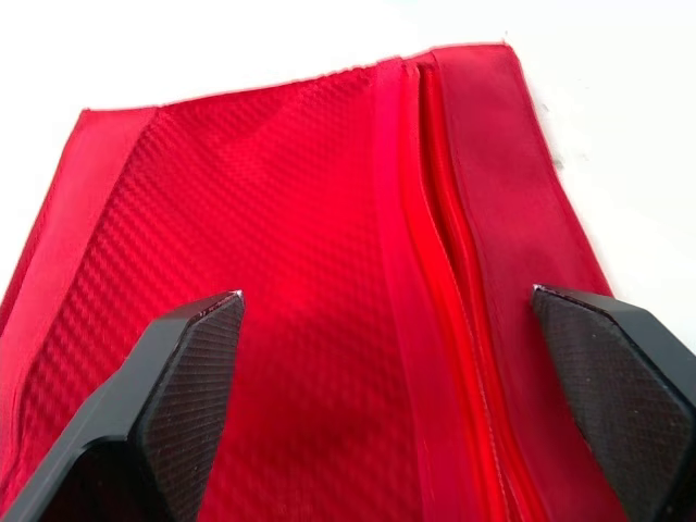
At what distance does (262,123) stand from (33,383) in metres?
0.105

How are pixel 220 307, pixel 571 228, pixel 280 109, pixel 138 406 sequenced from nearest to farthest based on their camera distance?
1. pixel 138 406
2. pixel 220 307
3. pixel 571 228
4. pixel 280 109

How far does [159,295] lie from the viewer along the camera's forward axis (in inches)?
4.88

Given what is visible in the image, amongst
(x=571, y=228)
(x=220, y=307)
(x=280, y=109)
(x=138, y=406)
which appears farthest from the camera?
(x=280, y=109)

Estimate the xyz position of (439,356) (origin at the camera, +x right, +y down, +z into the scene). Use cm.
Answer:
(2.0, 2.1, 9.5)

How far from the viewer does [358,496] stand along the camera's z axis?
87 millimetres

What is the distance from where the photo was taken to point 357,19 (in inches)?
7.78

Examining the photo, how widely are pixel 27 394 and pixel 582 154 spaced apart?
0.171 meters

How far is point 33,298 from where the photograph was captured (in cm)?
13.0

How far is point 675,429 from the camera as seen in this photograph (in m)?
0.060

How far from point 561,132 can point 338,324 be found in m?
0.098

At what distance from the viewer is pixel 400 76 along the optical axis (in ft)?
0.460

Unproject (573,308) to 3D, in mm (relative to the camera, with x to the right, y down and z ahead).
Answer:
(43, 9, 83)

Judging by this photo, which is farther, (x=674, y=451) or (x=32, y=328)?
(x=32, y=328)

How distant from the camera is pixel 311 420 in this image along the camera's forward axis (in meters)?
0.096

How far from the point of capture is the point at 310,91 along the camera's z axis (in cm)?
15.4

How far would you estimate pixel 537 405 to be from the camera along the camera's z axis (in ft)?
0.296

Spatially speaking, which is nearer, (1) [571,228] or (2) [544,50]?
(1) [571,228]

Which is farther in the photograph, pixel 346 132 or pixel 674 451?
pixel 346 132

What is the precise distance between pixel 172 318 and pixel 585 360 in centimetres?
7.7

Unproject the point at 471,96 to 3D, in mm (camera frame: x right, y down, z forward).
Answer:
(38, -52, 135)
